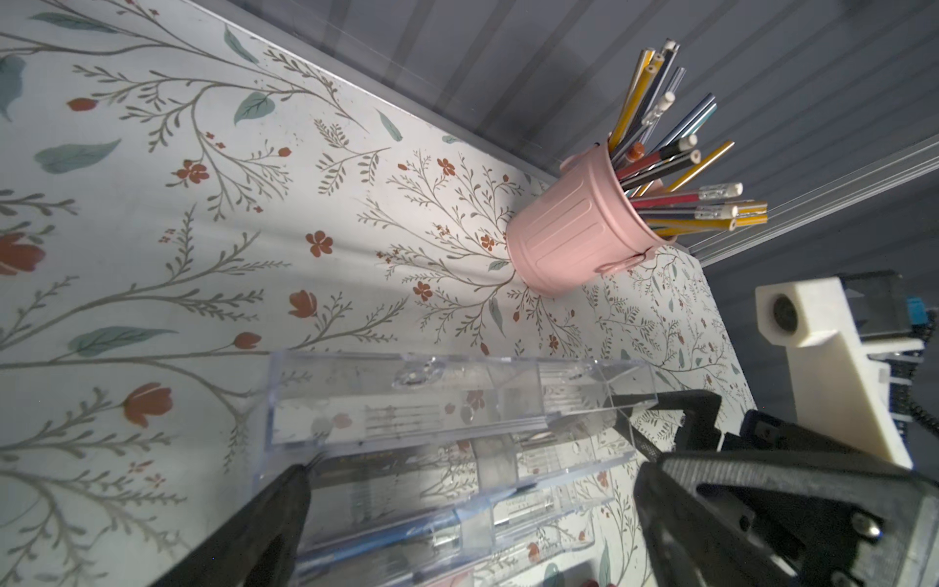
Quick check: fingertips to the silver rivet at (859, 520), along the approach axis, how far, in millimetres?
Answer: Around 8 millimetres forward.
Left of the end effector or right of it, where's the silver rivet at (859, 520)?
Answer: Looks like right.
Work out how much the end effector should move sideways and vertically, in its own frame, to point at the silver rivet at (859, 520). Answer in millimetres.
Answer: Move 141 millimetres right and 33 millimetres down.
